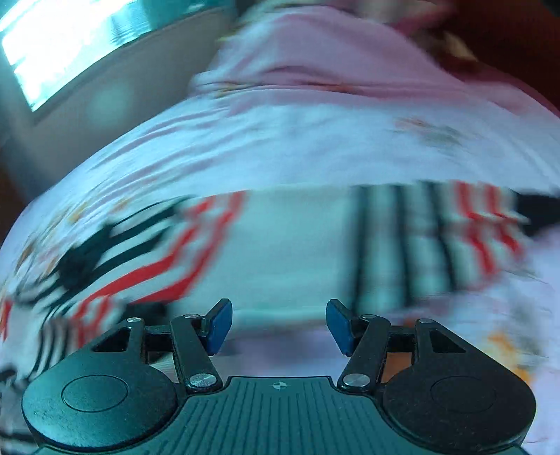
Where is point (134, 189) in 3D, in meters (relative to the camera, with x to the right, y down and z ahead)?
(-0.268, -0.098, 0.426)

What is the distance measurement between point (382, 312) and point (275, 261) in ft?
0.346

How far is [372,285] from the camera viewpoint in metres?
0.195

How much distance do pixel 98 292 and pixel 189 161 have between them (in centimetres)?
26.7

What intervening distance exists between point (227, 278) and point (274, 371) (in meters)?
0.098

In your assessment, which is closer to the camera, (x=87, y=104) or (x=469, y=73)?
(x=469, y=73)

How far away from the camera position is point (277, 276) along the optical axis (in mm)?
227

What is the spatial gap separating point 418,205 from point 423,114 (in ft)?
0.792

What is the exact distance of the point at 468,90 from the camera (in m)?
0.364

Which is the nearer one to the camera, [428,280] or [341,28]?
[428,280]

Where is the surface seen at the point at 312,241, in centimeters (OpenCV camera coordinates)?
(3.0, -0.1, 24.3)

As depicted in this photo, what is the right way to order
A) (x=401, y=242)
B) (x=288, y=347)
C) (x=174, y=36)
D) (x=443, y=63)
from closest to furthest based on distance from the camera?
1. (x=288, y=347)
2. (x=401, y=242)
3. (x=443, y=63)
4. (x=174, y=36)

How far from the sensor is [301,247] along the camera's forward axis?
242 millimetres

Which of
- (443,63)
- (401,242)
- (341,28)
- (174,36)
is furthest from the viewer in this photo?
(174,36)

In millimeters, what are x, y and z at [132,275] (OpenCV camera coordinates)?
(-166, 37, 262)

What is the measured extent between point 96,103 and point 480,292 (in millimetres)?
2025

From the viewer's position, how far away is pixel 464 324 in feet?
0.502

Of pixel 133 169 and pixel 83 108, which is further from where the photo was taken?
pixel 83 108

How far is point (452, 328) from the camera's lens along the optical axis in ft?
0.509

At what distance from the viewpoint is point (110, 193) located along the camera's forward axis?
46.8 centimetres

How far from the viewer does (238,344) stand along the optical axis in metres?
0.190

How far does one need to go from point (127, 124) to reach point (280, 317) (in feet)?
5.960

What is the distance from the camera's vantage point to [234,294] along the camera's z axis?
0.222m
